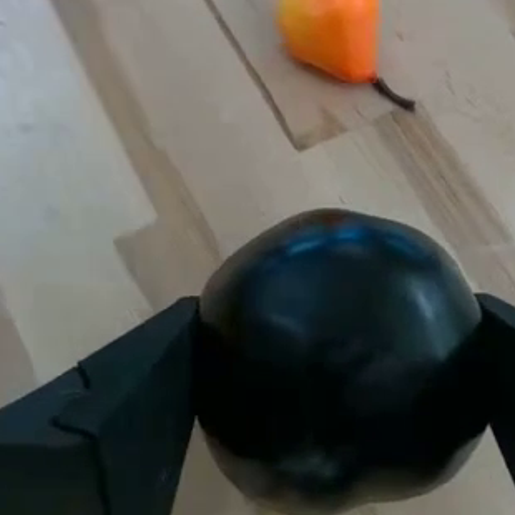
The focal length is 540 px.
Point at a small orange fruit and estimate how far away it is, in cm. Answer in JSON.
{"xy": [333, 15], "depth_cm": 14.8}
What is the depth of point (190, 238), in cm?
14.7
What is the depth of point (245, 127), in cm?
16.0
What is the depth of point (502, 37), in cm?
18.1
